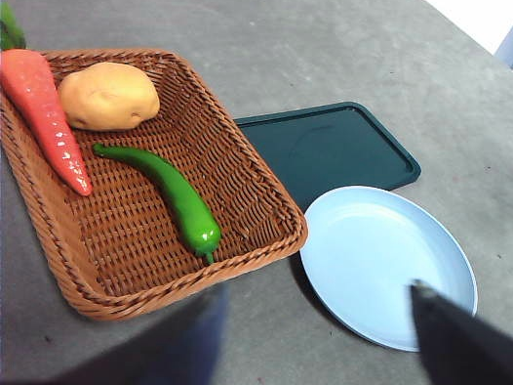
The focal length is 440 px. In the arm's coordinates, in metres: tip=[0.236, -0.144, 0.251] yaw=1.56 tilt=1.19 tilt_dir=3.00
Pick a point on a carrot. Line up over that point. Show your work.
Carrot: pixel (44, 112)
Going straight down, the gripper lands: below the image
Offset right in the image ≈ -0.192 m
Offset up in the image ≈ 0.248 m
Image right, in the arm's axes = (cos(yaw), sin(yaw)) = (cos(1.56), sin(1.56)) = (0.011, 1.000)
Image up, in the arm's axes = (-sin(yaw), cos(yaw)) = (-1.000, 0.011)
Move = offset right × image right + offset up × image up = -0.192 × (0.011, 1.000) + 0.248 × (-1.000, 0.011) = (-0.250, -0.189) m
Target = tip + move = (0.236, -0.144) + (-0.250, -0.189) = (-0.014, -0.333) m
Distance to move = √((-0.250)² + (-0.189)²) = 0.313 m
Lined up already (within 0.02 m)? 0.313 ≥ 0.02, so no
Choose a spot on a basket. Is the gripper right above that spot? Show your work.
Basket: pixel (256, 233)
Going straight down, the gripper lands: below the image
Offset right in the image ≈ 0.003 m
Offset up in the image ≈ 0.206 m
Image right, in the arm's axes = (cos(yaw), sin(yaw)) = (cos(1.56), sin(1.56)) = (0.011, 1.000)
Image up, in the arm's axes = (-sin(yaw), cos(yaw)) = (-1.000, 0.011)
Move = offset right × image right + offset up × image up = 0.003 × (0.011, 1.000) + 0.206 × (-1.000, 0.011) = (-0.206, 0.005) m
Target = tip + move = (0.236, -0.144) + (-0.206, 0.005) = (0.030, -0.139) m
Distance to move = √((-0.206)² + 0.005²) = 0.206 m
Lined up (within 0.02 m)? 0.206 ≥ 0.02, so no
